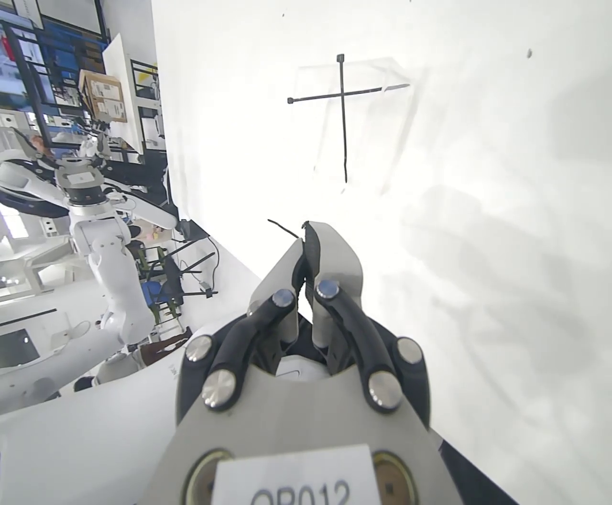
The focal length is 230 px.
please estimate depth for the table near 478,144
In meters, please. 0.145 meters.
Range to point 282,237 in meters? I'd estimate 0.316 meters.
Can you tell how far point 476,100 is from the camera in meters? 0.142 meters or so.
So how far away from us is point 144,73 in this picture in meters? It's about 2.240 meters away.
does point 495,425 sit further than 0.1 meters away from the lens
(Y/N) Y
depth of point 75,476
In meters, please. Around 0.286 meters.
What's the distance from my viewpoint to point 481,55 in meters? It's 0.136 meters away.
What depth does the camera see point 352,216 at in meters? About 0.225 meters from the camera.
